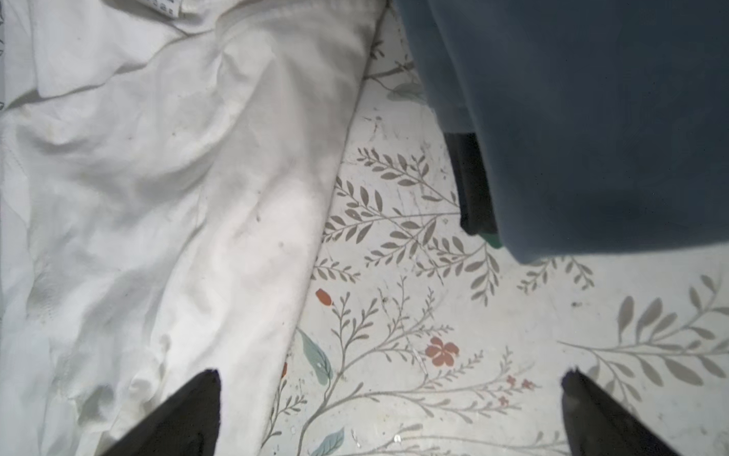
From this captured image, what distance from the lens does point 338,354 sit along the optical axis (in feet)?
0.62

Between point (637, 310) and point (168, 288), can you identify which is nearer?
point (637, 310)

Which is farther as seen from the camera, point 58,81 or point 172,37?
point 58,81

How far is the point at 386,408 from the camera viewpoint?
18.5 centimetres

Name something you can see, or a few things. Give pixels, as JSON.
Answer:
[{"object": "folded slate-blue tee", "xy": [662, 53]}]

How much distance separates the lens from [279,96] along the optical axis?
15.5cm

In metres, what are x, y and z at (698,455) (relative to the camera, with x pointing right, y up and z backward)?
(0.130, -0.082, -0.132)

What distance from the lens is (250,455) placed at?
0.732 feet

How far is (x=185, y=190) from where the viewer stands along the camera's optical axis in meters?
0.20

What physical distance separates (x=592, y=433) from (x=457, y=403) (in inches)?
3.60

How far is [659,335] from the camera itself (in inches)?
5.08

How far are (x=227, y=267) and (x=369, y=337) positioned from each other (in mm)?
79

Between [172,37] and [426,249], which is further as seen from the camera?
[172,37]

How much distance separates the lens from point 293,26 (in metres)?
0.14

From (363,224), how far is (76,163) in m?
0.20

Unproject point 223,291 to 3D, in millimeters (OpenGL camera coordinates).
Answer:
(-72, -30, -190)

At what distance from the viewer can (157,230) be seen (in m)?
0.21

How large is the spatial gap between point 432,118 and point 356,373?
126 millimetres
